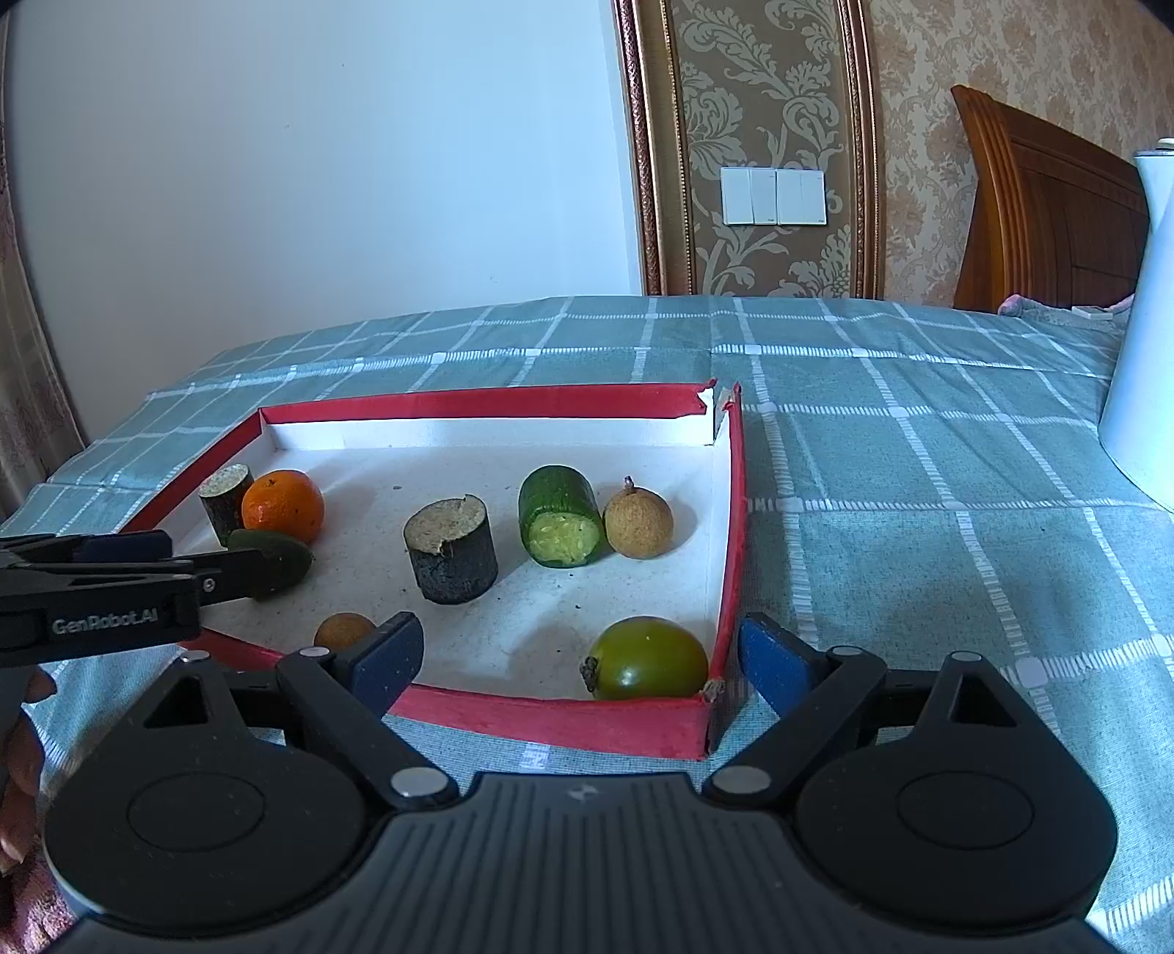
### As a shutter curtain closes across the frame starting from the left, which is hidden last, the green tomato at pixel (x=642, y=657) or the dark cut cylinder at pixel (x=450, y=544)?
the green tomato

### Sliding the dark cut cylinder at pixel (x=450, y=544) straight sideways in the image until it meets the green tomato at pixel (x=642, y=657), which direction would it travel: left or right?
right

